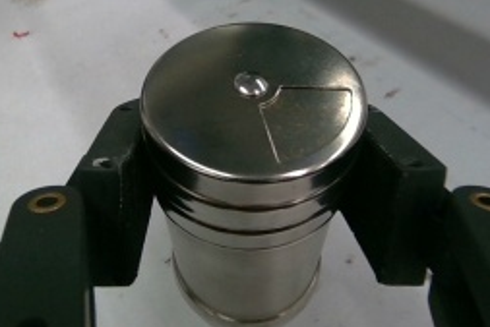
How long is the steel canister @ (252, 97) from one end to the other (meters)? About 0.066 meters
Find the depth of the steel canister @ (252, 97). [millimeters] About 77 millimeters
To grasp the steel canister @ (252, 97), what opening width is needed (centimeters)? About 3.5 centimeters
